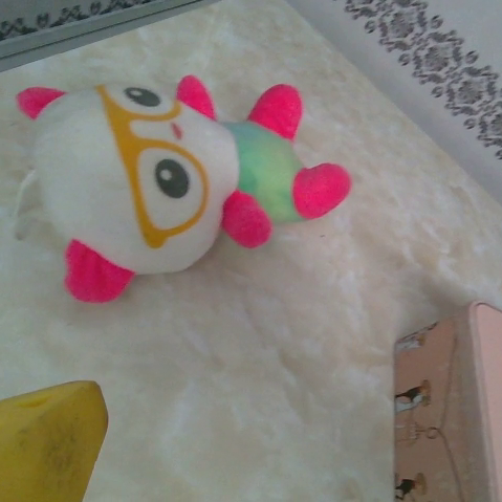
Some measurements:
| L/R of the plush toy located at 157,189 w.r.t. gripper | left |
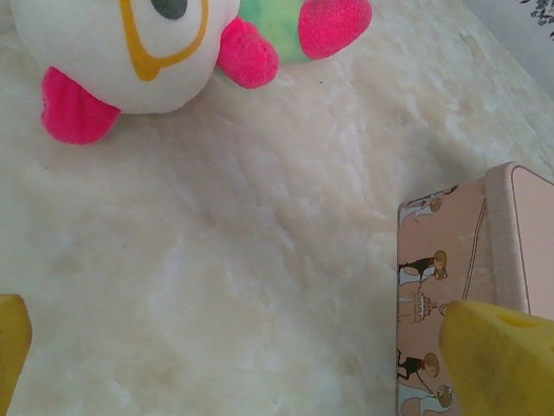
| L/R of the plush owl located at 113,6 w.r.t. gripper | left |
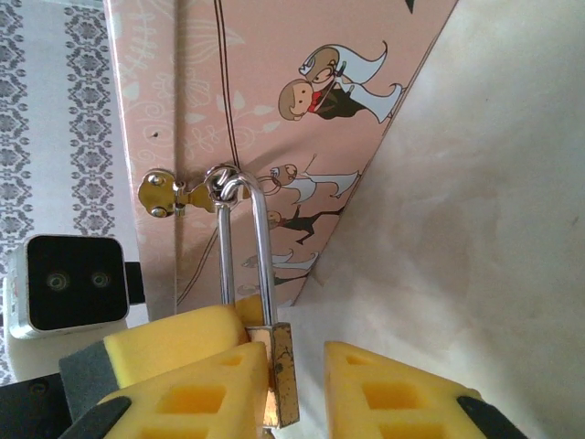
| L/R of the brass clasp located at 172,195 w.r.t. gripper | left |
